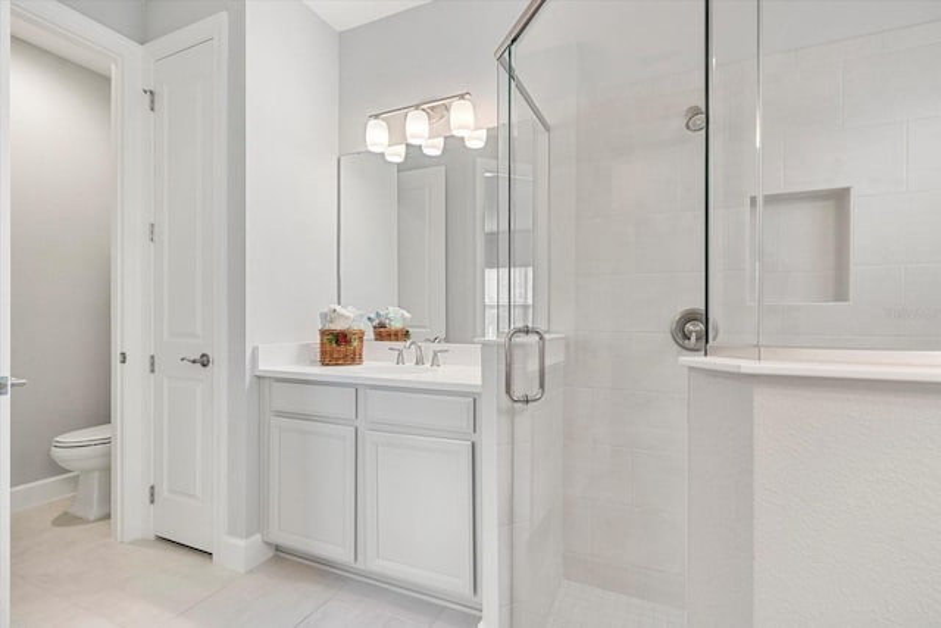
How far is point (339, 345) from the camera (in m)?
2.195
